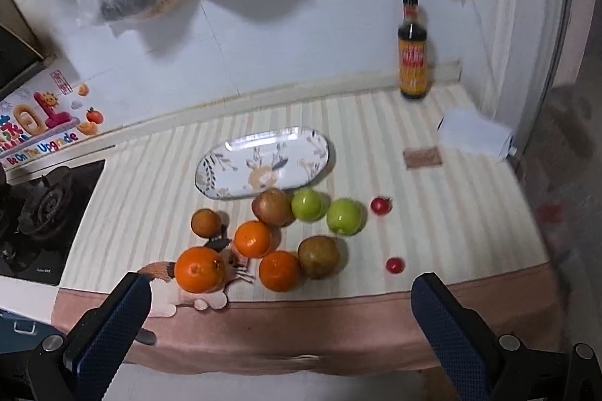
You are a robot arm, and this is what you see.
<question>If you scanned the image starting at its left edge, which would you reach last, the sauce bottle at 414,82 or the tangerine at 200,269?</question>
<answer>the sauce bottle</answer>
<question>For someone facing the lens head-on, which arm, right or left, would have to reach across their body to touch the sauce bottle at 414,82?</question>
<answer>right</answer>
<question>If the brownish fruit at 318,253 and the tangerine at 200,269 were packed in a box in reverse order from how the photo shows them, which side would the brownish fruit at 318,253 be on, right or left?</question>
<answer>left</answer>
